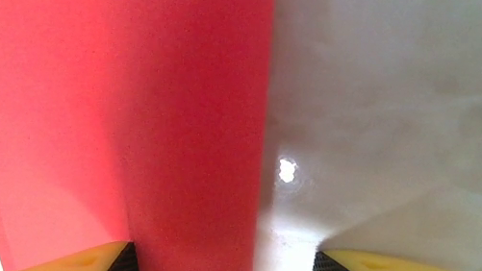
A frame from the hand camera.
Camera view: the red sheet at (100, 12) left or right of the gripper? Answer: left
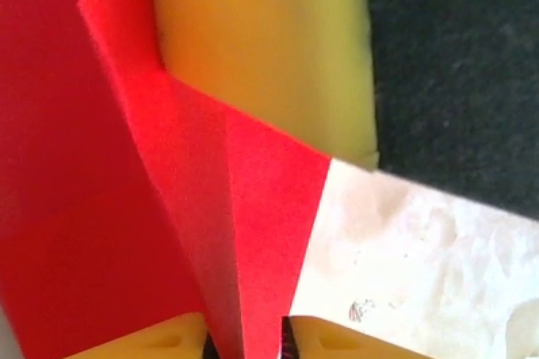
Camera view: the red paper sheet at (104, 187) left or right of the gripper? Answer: left
